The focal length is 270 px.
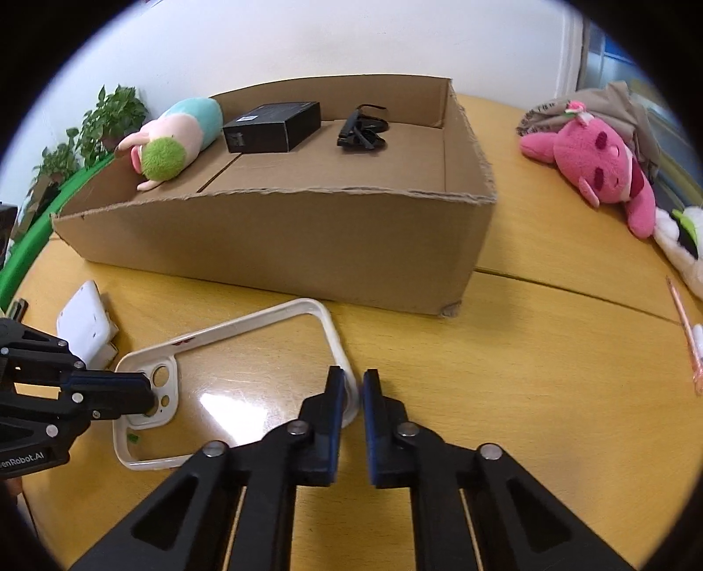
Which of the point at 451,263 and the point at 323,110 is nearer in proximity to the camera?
the point at 451,263

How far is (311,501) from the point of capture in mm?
97

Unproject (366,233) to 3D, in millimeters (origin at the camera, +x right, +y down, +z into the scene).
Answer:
(5, -27, 102)

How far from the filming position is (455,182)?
0.568 ft

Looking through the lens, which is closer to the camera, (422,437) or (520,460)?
(422,437)

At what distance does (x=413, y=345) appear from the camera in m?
0.141

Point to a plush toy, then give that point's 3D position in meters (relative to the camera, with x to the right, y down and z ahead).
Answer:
(176, 136), at (-0.224, -0.211, 0.239)

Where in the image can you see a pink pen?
(690, 338)

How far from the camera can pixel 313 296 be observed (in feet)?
0.516

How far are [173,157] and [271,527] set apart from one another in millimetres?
368

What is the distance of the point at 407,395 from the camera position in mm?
125

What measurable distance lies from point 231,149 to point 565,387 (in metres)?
0.430

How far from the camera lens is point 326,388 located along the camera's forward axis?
10.3 cm

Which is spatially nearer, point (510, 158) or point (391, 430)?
point (391, 430)

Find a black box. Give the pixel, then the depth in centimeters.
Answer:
(273, 125), 25.9 centimeters

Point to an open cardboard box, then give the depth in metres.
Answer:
(281,237), 0.113 metres

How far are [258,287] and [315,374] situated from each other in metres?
0.068

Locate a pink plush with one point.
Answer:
(598, 165)

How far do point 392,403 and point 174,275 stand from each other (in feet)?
0.610

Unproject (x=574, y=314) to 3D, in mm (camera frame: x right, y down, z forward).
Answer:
(158, 9, 143)

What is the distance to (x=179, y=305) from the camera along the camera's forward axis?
0.165m

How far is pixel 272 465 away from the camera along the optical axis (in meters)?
0.060
